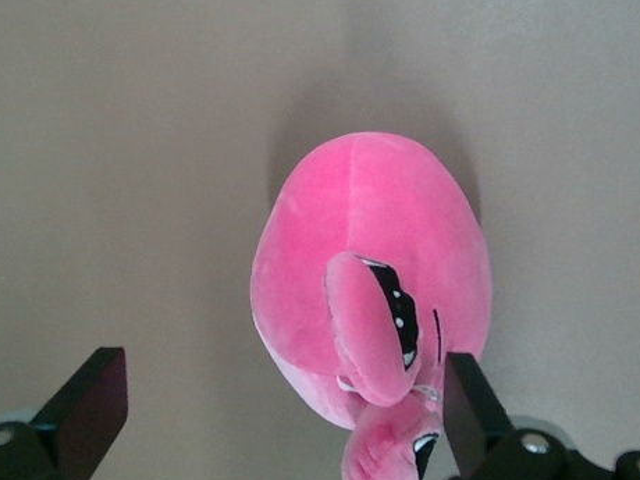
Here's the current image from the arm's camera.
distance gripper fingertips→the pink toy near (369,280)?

The pink toy near (369,280) is located 7.3 centimetres from the end effector's fingertips.

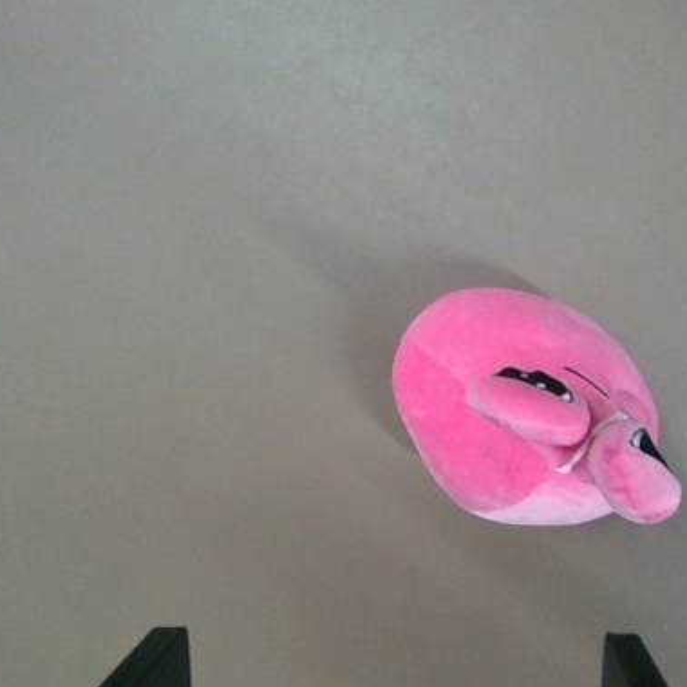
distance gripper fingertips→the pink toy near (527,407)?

The pink toy near (527,407) is located 19.9 centimetres from the end effector's fingertips.

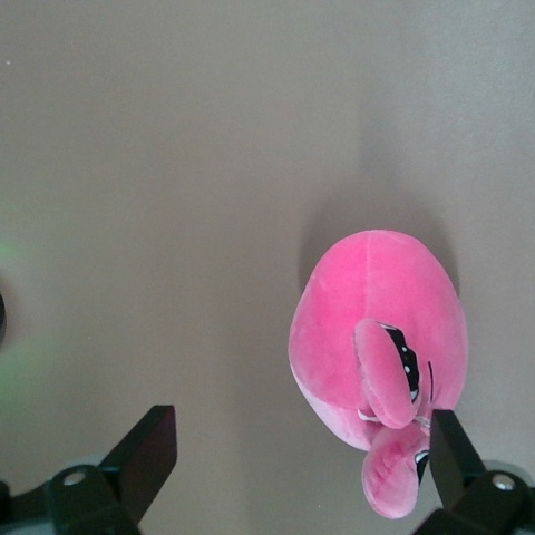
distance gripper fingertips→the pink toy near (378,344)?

The pink toy near (378,344) is located 9.3 centimetres from the end effector's fingertips.

